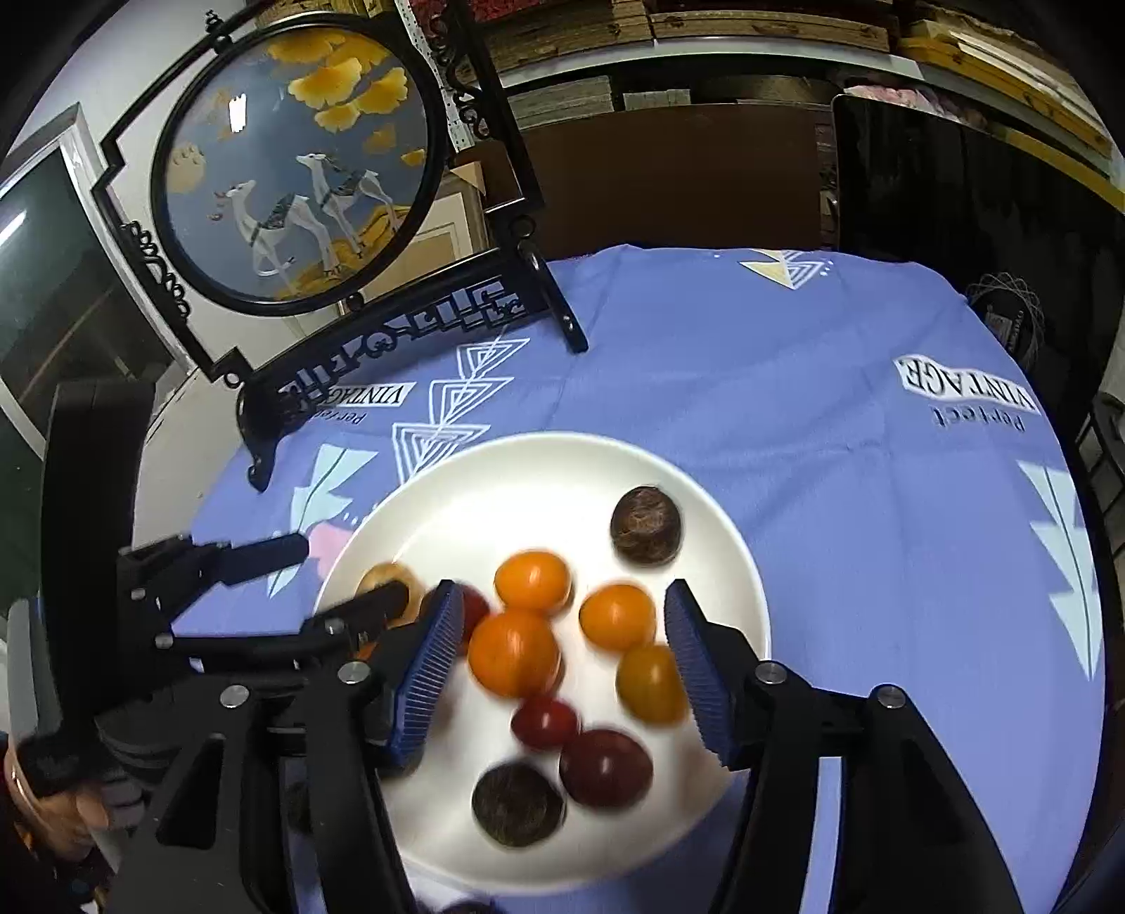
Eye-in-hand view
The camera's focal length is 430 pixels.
Side to side, the width of the dark brown fruit at (646, 531) is about four centimetres.
Of the white plate at (548, 490) and the orange fruit at (513, 649), the one with the larger depth is the white plate.
Looking through the camera, the dark brown fruit at (646, 531) is about twenty-two centimetres away.
